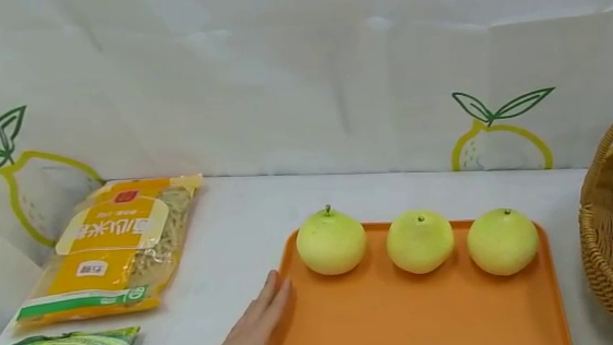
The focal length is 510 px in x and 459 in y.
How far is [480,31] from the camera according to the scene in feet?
1.59

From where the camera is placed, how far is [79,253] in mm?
646

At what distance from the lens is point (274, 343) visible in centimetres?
54.1

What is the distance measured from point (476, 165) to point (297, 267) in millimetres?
271

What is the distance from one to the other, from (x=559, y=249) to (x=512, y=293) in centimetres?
8.4

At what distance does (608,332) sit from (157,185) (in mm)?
568

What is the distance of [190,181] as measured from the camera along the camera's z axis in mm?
714

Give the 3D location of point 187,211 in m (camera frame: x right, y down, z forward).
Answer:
(-0.143, 0.054, 0.687)

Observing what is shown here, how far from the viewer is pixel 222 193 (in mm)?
705

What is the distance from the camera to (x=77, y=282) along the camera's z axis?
2.028 ft

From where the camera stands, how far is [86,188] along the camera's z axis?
2.622 ft

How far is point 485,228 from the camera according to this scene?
0.50 m

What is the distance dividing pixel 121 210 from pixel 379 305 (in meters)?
0.34

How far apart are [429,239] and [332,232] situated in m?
0.10

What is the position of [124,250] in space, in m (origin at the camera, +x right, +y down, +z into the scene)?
(-0.198, 0.099, 0.639)

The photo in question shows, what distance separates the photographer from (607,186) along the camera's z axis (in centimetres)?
48.3

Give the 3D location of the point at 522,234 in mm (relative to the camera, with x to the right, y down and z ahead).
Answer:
(216, 70, 484)
